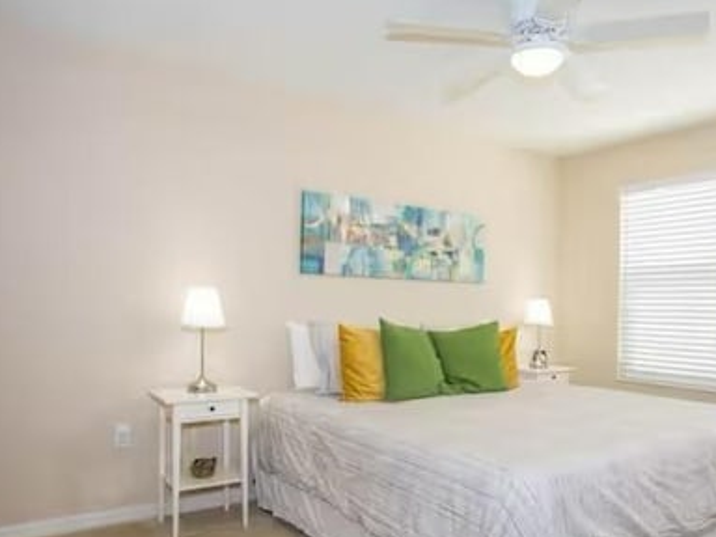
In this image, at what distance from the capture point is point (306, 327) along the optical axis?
12.2 ft

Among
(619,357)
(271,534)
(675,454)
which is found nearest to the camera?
(675,454)

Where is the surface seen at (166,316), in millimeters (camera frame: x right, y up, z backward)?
(-1043, -272, -3447)

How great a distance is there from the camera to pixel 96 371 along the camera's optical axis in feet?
10.7

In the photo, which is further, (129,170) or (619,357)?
(619,357)

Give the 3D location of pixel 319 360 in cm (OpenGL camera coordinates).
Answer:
(-22, -56, -362)

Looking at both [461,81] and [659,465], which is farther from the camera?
[461,81]

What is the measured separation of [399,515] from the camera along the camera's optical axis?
2184mm

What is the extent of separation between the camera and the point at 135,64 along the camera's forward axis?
136 inches

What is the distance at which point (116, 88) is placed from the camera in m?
3.40

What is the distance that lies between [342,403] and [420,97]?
6.49 ft

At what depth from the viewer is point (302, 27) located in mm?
3026

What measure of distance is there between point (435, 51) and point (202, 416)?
2.19 m

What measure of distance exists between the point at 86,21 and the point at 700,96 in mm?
3393

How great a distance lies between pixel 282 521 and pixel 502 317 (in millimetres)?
2462

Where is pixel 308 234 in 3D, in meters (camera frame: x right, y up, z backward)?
(-0.30, 0.21, -3.91)

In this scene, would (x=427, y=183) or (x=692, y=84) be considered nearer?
(x=692, y=84)

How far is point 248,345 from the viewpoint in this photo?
12.0 feet

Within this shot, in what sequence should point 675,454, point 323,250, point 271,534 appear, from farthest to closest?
point 323,250
point 271,534
point 675,454

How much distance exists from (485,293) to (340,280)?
133cm

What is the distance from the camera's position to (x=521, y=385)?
383cm

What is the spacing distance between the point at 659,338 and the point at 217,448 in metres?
3.24

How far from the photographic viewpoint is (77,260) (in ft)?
10.7
